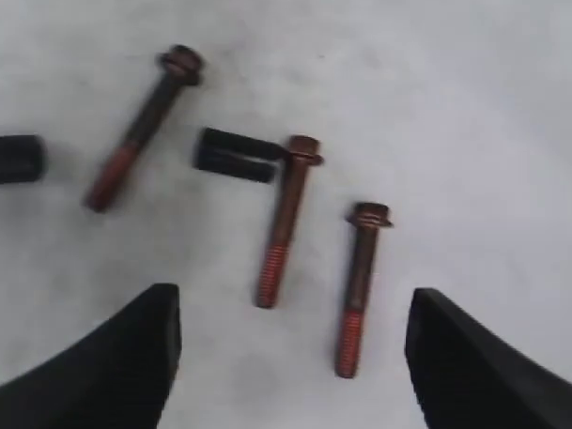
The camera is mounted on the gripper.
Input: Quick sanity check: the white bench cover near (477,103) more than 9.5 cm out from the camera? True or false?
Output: true
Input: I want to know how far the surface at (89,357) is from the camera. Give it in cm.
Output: 8.2 cm
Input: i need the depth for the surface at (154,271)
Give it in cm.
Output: 19.0 cm
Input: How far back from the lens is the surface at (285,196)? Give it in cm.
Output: 19.5 cm
